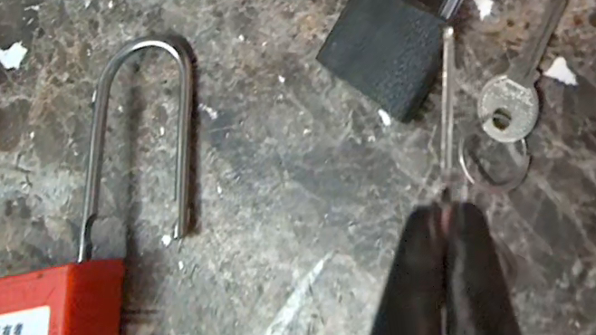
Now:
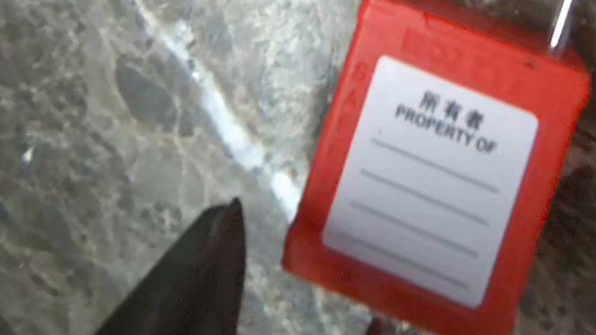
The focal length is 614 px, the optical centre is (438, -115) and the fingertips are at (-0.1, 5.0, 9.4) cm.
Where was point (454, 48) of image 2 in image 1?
[3, 291]
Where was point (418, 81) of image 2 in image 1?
out of view
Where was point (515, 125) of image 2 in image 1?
[38, 318]
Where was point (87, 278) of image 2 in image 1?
out of view
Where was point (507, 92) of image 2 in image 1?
[32, 300]
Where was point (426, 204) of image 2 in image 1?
out of view
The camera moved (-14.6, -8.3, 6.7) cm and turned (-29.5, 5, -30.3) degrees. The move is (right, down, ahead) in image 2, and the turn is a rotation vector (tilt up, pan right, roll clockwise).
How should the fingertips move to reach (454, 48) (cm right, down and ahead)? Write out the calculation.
Match in image 1: (3, 291)
Lens distortion: small
Without the rotation = (3, 291) rotated by (29.5, -5, 30.3) degrees = (-101, -313)
Shift in x = -101 - 454 = -555 px
Pixels from centre = -101 - 438 = -539 px
Depth = (focal length × move right - pixels from centre × move ahead) / shift = (614 × (-14.6) - (-539) × 6.7) / (-555) = (-8964.4 - (-3611.3)) / (-555) = -5353.1 / (-555) = 9.6 cm
Right of the camera ≈ 0.2 cm
Down from the camera ≈ 2.4 cm
Offset = (right, down, depth) - fingertips = (0.2, 2.4, 9.6) - (-0.1, 5.0, 9.4) = (0.3, -2.6, 0.2) cm
Would closing now pinch that exact spot? no
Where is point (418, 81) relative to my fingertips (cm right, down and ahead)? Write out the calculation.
Match in image 1: out of view, so can't triangulate
Estimated depth ≈ 9.8 cm
Right of the camera ≈ -0.3 cm
Down from the camera ≈ 2.9 cm
Offset = (right, down, depth) - fingertips = (-0.3, 2.9, 9.8) - (-0.1, 5.0, 9.4) = (-0.2, -2.1, 0.4) cm
Would closing now pinch that exact spot? maybe
